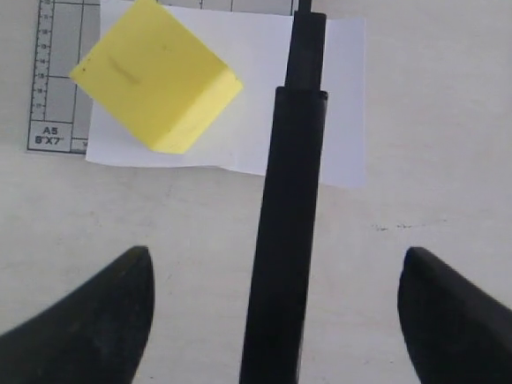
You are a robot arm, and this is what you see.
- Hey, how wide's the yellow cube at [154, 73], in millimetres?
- I'd say 77 millimetres.
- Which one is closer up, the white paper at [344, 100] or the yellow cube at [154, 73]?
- The yellow cube, by the look of it.
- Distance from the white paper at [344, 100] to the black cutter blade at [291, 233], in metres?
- ~0.154 metres
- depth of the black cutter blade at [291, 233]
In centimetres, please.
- The camera is 14.3 centimetres from the black cutter blade at [291, 233].
